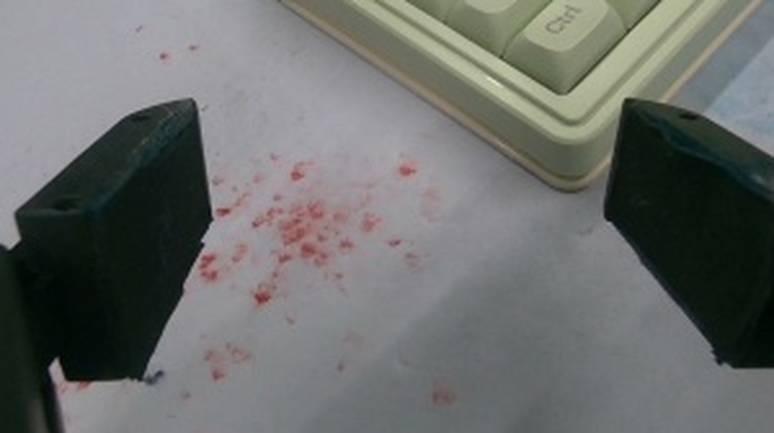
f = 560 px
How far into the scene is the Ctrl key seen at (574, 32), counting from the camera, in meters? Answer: 0.123 m
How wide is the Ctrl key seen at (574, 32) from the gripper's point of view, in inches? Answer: 0.9 in
